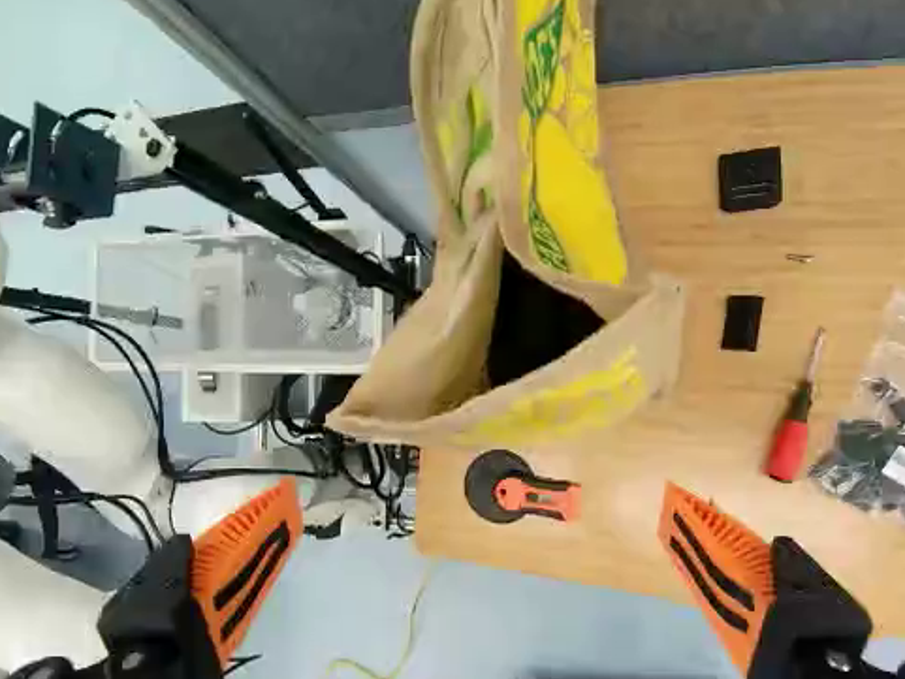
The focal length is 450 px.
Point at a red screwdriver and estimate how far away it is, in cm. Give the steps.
Location: (785, 461)
Edge pixels: (778, 480), (821, 350)
Apparent size = √((821 − 778)² + (480 − 350)²) = 137 px
True size ≈ 15.3 cm
Depth = focal length × true size / apparent size = 450 × 15.3 / 137 = 50.3 cm
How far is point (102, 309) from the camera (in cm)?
73.3
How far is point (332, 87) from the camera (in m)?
0.65
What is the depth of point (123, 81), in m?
1.71
